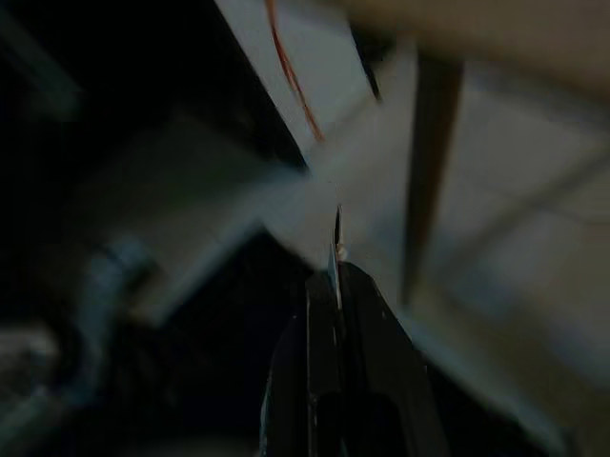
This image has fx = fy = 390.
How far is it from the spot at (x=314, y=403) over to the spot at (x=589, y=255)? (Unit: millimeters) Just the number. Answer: 1116
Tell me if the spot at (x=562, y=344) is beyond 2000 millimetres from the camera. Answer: no
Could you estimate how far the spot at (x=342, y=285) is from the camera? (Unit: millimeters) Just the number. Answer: 91
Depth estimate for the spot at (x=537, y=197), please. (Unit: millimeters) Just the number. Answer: 1010
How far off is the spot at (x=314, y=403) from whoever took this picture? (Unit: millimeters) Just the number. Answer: 65
